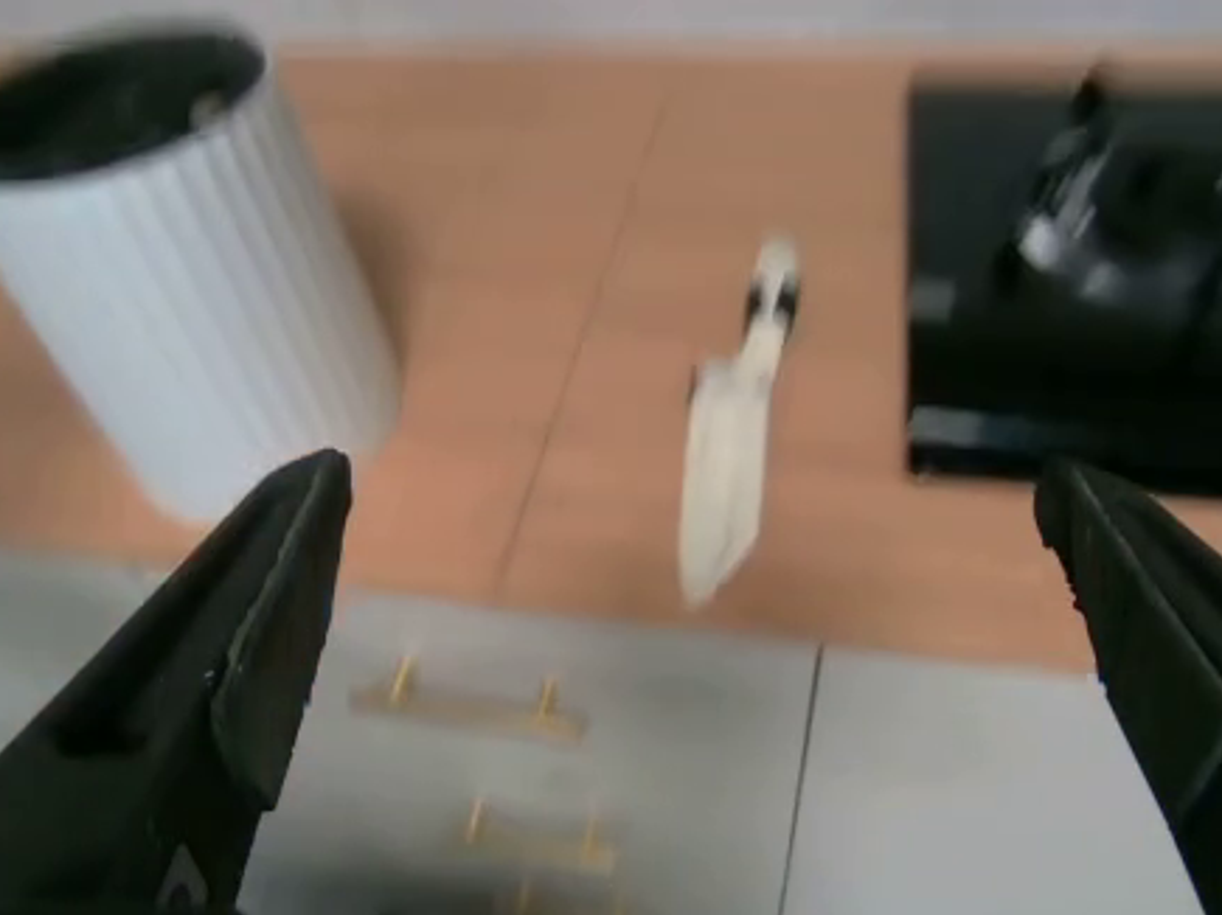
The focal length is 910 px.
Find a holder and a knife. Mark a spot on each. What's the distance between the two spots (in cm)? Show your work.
Holder: pixel (161, 254), depth ≈ 37.1 cm
Knife: pixel (728, 436), depth ≈ 44.4 cm
Gap in the image plane ≈ 24.9 cm
Depth gap = 44.4 - 37.1 = 7.3 cm
Distance = √(gap in the image plane² + depth gap²) = √(24.9² + 7.3²) = 25.9 cm
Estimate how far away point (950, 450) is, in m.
0.442
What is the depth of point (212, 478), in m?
0.451
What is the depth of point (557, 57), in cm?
70.6
